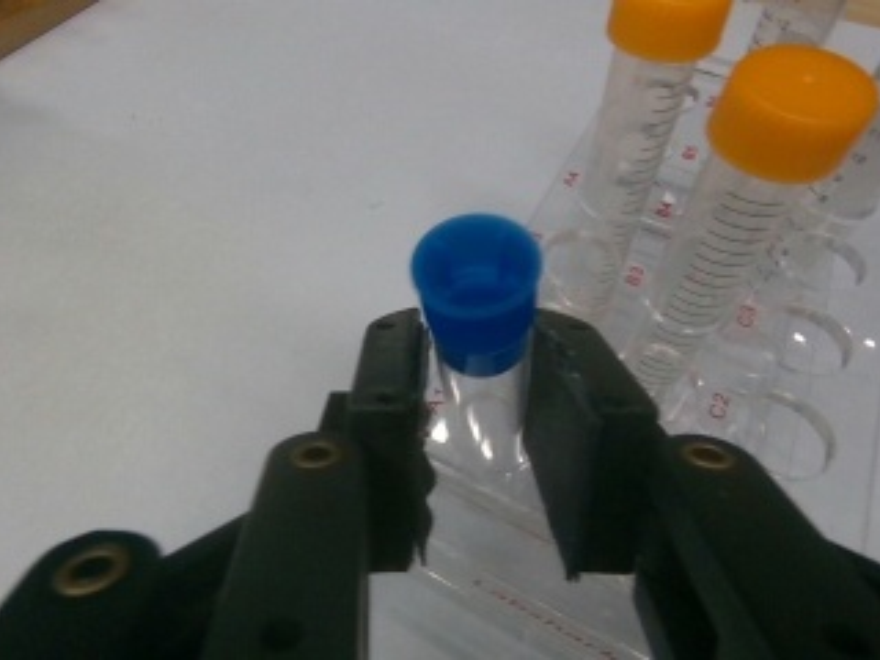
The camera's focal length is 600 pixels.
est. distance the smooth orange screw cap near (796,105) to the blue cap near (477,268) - 0.053 m.
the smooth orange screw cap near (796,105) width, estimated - 0.019 m.
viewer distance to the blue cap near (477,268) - 0.076 m.
